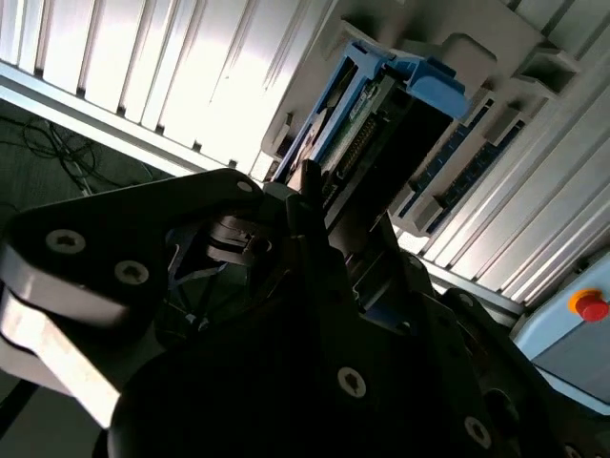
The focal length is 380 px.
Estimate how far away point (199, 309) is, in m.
1.18
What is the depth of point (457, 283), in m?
0.46
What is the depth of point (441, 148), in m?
0.37
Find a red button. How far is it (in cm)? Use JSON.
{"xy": [592, 307], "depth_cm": 41.0}
